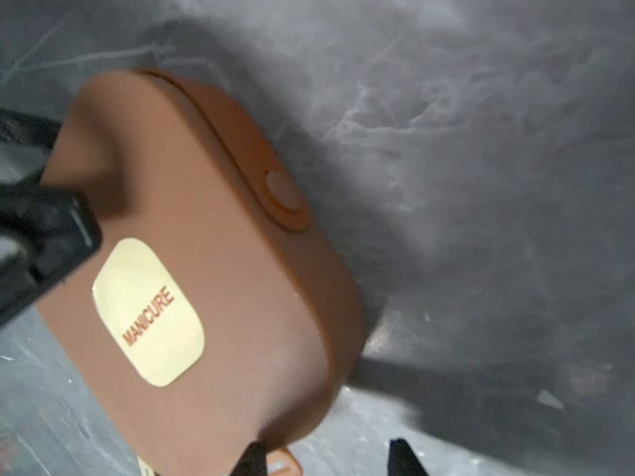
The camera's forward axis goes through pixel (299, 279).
What is the position of the label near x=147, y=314 relative to the gripper's fingertip point, as x, y, z in cm with camera axes x right, y down, z forward? (-5.1, -3.9, 0.4)
